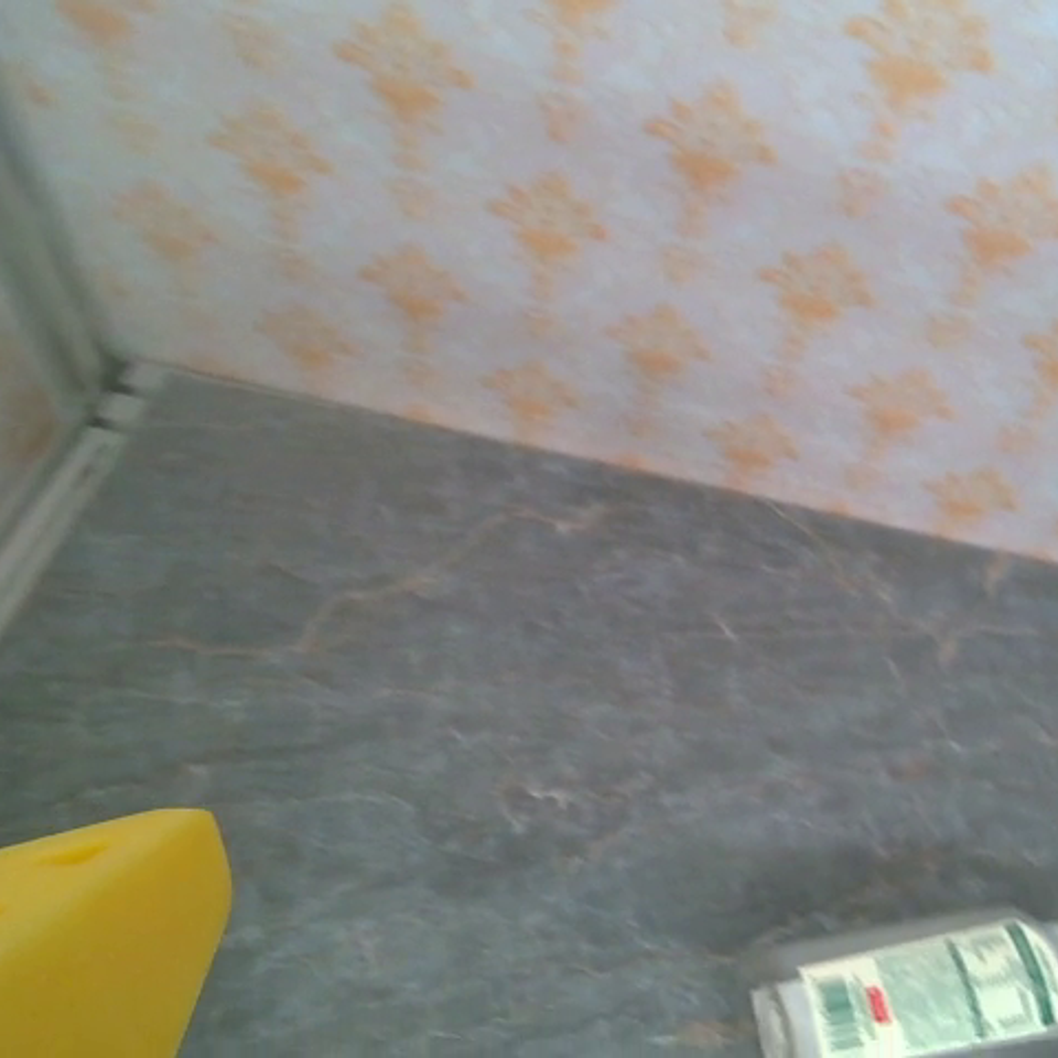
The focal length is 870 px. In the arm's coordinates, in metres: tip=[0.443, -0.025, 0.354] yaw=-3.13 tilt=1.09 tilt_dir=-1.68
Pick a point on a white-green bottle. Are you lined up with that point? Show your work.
White-green bottle: pixel (931, 995)
Going straight down, the gripper lands: below the image
Offset right in the image ≈ 0.170 m
Offset up in the image ≈ 0.026 m
Image right, in the arm's axes = (cos(yaw), sin(yaw)) = (cos(-3.13), sin(-3.13)) = (-1.000, -0.012)
Image up, in the arm's axes = (-sin(yaw), cos(yaw)) = (0.012, -1.000)
Move = offset right × image right + offset up × image up = 0.170 × (-1.000, -0.012) + 0.026 × (0.012, -1.000) = (-0.170, -0.028) m
Target = tip + move = (0.443, -0.025) + (-0.170, -0.028) = (0.273, -0.053) m
Distance to move = √((-0.170)² + (-0.028)²) = 0.172 m
Lined up (within 0.02 m)? 0.172 ≥ 0.02, so no
